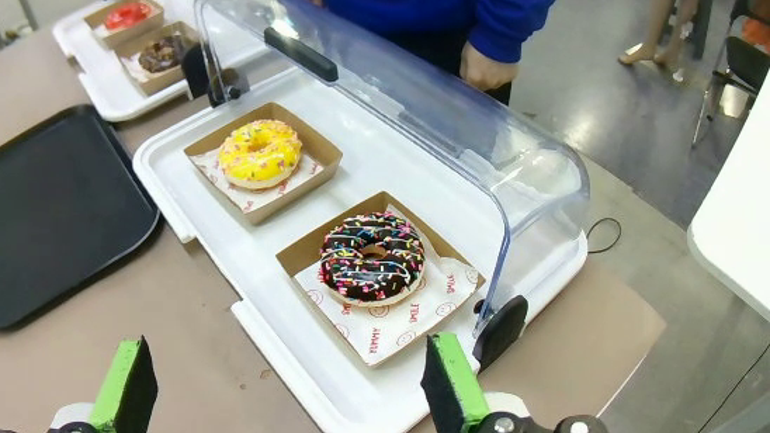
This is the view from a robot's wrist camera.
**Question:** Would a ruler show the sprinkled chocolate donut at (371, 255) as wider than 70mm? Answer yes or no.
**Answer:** yes

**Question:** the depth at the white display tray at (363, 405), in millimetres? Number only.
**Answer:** 384

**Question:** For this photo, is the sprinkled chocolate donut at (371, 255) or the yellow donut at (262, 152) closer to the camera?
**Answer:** sprinkled chocolate donut

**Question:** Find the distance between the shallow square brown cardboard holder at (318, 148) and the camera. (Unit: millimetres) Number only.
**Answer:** 563

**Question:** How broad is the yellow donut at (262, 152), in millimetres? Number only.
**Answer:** 90

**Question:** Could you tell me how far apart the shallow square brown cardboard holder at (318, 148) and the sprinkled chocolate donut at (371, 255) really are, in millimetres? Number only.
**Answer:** 166

